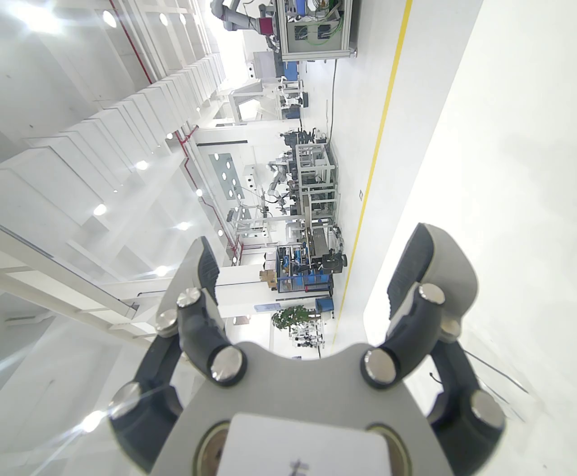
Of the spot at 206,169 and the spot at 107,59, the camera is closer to the spot at 107,59.
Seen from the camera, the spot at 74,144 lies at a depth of 2.91 metres.
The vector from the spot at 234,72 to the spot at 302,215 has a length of 5.02 metres.
